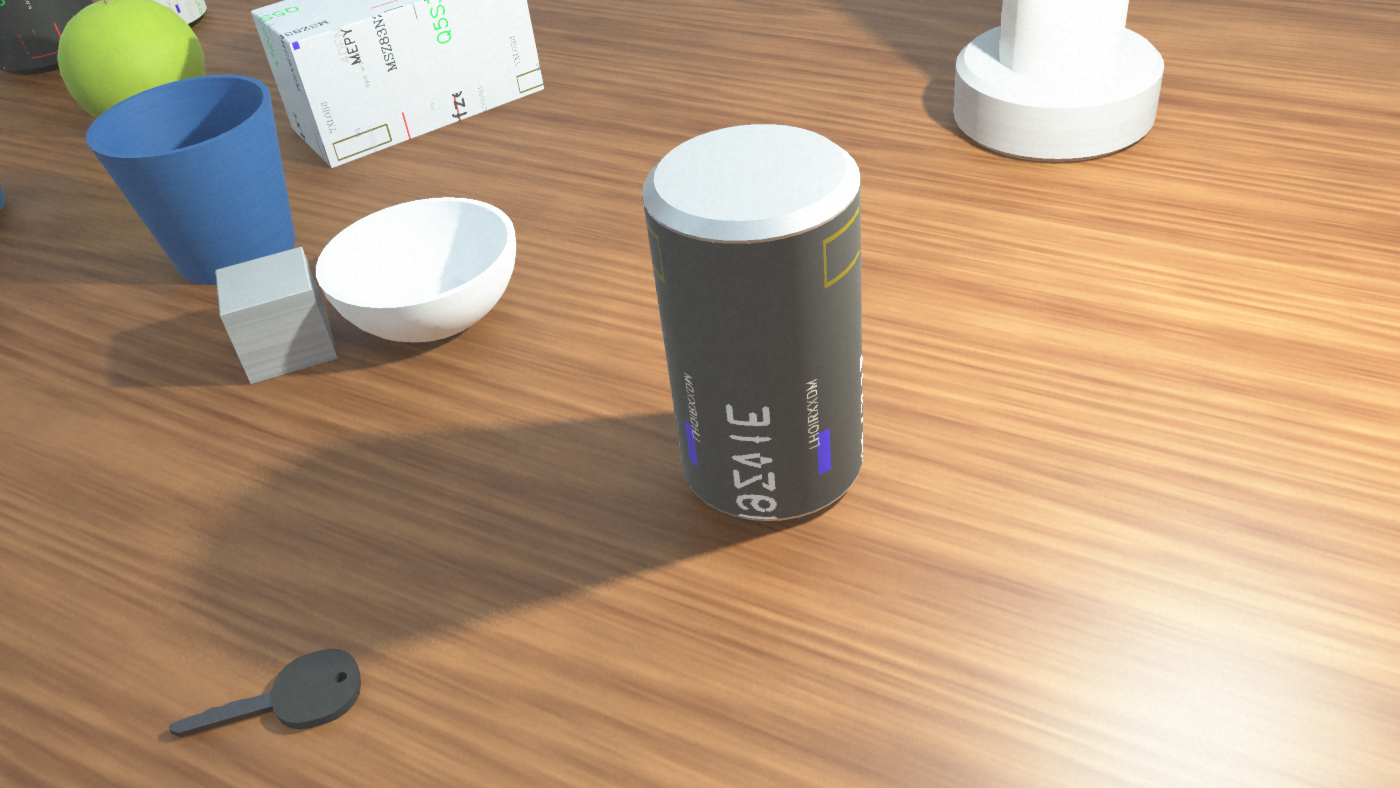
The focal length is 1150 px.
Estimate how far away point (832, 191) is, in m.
0.33
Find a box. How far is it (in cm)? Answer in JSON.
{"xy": [394, 67], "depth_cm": 63.0}
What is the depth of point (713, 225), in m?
0.33
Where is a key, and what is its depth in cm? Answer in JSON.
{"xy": [291, 695], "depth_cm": 36.0}
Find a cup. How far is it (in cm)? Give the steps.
Position in the image: (203, 182)
Opposite edges: (134, 209), (277, 141)
Size in pixels = sqrt((277 - 134)**2 + (209 - 141)**2) = 158 px
Real size ~ 7.1 cm
Depth = focal length * real size / size in pixels = 1150 * 7.1 / 158 = 51.7 cm
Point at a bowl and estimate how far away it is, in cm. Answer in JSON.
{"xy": [420, 268], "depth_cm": 53.5}
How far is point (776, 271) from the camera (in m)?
0.33
